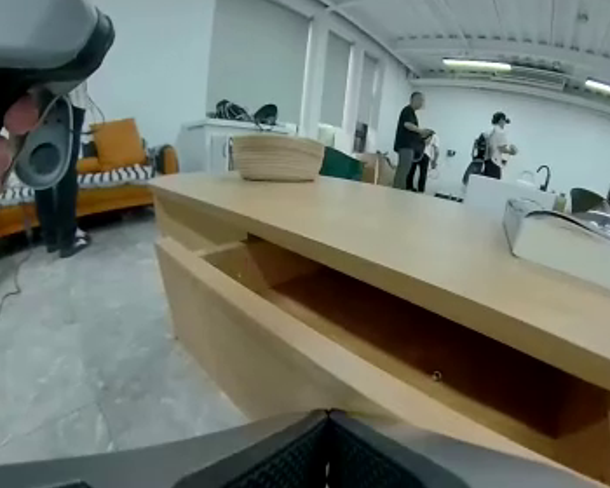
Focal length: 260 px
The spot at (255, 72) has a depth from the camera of 2.9 m.
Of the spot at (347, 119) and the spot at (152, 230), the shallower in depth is the spot at (152, 230).
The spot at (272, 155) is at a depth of 0.5 m.
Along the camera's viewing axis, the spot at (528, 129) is 3.8 m out.
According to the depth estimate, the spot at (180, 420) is 0.5 m from the camera.
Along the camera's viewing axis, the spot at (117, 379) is 0.5 m out.
